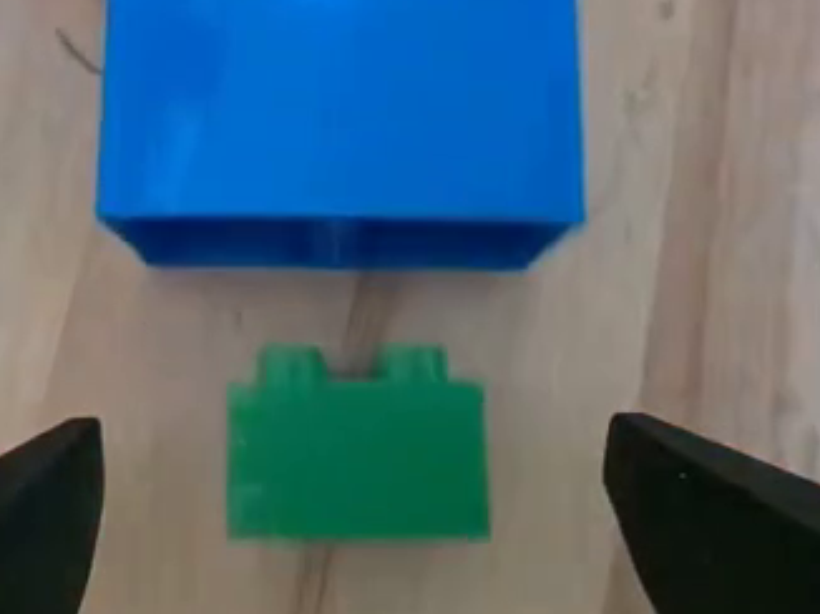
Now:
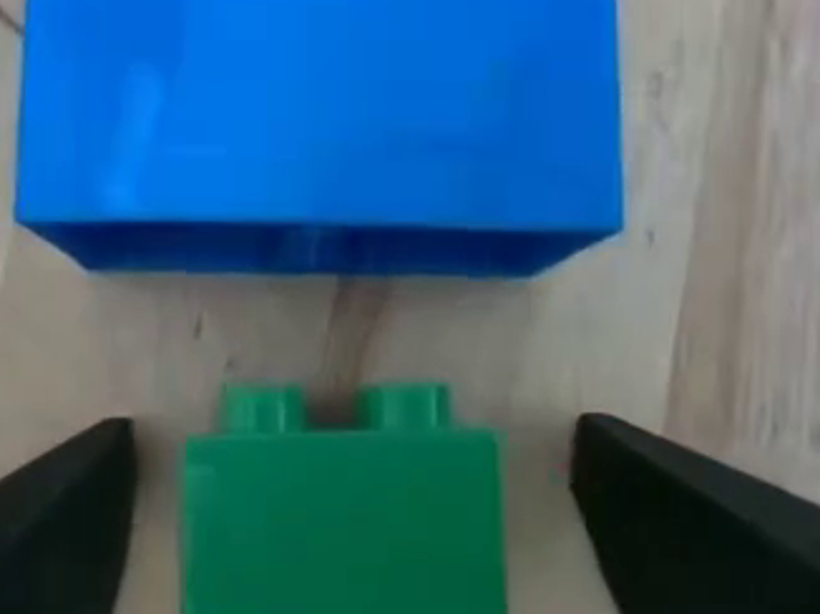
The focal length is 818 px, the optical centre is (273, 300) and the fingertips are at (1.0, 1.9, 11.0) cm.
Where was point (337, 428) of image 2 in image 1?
[353, 380]
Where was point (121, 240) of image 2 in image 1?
[178, 236]
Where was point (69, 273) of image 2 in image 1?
[133, 268]
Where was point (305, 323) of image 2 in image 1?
[330, 312]
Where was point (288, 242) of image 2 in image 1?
[314, 240]
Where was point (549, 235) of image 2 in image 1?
[524, 226]
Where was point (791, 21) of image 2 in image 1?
[749, 48]
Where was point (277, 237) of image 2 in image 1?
[305, 235]
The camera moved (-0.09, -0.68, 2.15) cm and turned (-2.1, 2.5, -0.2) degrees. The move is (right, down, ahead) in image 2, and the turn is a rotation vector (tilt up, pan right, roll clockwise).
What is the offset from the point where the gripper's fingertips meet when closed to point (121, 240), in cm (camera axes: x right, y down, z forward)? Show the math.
Match in image 1: (178, 236)
Lens distortion: small
Corrected for the turn = (178, 236) rotated by (2.1, -2.5, 0.2) degrees = (141, 205)
Disparity in y = 205 - 240 = -35 px
Pixels from centre = 205 - 300 = -95 px
Depth = (focal length * move down - pixels from centre * move ahead) / disparity = (818 * (-0.68) - (-95) * 2.15) / (-35) = (-556.24 - (-204.25)) / (-35) = -351.99 / (-35) = 10.1 cm
Right of the camera = (x - centre x) * depth / focal length = (121 - 273) * 10.1 / 818 = -1.9 cm
Down from the camera = (y - centre y) * depth / focal length = (240 - 300) * 10.1 / 818 = -0.7 cm
From the fingertips = (right, down, depth) - fingertips = (-1.9, -0.7, 10.1) - (1.0, 1.9, 11.0) = (-2.9, -2.6, -0.9) cm
Between the fingers? no
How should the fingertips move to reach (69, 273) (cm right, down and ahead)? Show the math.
Match in image 1: (133, 268)
Lens distortion: small
Corrected for the turn = (133, 268) rotated by (2.1, -2.5, 0.2) degrees = (96, 237)
Disparity in y = 237 - 273 = -36 px
Pixels from centre = 237 - 300 = -63 px
Depth = (focal length * move down - pixels from centre * move ahead) / disparity = (818 * (-0.68) - (-63) * 2.15) / (-36) = (-556.24 - (-135.45)) / (-36) = -420.79 / (-36) = 11.7 cm
Right of the camera = (x - centre x) * depth / focal length = (69 - 273) * 11.7 / 818 = -2.9 cm
Down from the camera = (y - centre y) * depth / focal length = (273 - 300) * 11.7 / 818 = -0.4 cm
From the fingertips = (right, down, depth) - fingertips = (-2.9, -0.4, 11.7) - (1.0, 1.9, 11.0) = (-3.9, -2.3, 0.7) cm
Between the fingers? no
